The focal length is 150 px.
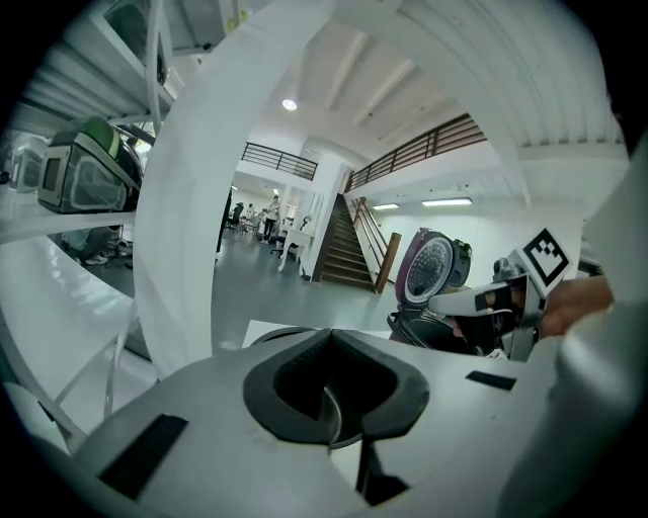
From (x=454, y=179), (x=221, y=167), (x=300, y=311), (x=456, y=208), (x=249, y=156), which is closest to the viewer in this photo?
(x=221, y=167)

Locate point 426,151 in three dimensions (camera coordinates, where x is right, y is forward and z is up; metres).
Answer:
(2.056, 2.429, 2.178)

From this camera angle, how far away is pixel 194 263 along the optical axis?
440mm

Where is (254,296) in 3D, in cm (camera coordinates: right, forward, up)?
(-84.4, 165.9, -47.2)

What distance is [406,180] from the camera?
291.1cm

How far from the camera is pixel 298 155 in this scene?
507.2 centimetres

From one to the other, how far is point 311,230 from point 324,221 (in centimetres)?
41.0

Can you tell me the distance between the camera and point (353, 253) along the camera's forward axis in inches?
144.10

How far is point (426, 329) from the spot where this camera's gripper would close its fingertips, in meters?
0.516

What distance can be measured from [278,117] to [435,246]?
267.06 inches

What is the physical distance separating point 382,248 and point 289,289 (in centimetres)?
239.3

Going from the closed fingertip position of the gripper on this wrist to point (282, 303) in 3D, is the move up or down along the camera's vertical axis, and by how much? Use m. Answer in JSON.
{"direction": "down", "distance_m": 0.503}

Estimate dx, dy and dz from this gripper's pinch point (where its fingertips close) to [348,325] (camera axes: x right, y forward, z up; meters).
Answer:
(0.255, 1.607, -0.765)

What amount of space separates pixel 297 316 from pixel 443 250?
4.989ft

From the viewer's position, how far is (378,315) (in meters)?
2.141

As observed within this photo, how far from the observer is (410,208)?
157.27 inches

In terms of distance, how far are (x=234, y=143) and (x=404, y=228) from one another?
449.9 centimetres

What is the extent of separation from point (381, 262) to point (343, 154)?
4.822 meters

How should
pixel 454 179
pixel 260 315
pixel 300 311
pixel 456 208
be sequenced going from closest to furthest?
1. pixel 260 315
2. pixel 300 311
3. pixel 454 179
4. pixel 456 208

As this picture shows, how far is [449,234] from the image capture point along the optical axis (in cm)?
290.8

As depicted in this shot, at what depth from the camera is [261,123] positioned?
430.4cm

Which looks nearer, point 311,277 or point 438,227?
point 311,277

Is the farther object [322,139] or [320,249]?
[322,139]

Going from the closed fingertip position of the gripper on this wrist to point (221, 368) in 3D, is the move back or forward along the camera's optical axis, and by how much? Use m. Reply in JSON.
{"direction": "back", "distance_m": 0.059}

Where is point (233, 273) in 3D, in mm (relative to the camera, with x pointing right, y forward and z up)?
(-1338, 1983, -243)

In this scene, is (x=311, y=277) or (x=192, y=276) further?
(x=311, y=277)

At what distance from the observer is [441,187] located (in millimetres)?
2635
